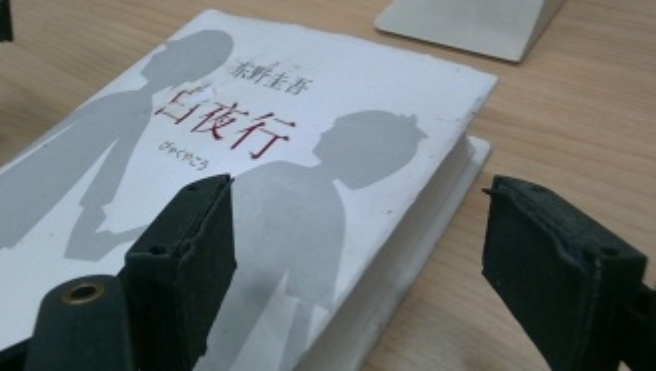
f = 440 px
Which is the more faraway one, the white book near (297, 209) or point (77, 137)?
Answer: point (77, 137)
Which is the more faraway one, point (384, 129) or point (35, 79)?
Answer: point (35, 79)
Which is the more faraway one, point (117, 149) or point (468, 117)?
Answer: point (117, 149)
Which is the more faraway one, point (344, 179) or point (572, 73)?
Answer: point (572, 73)
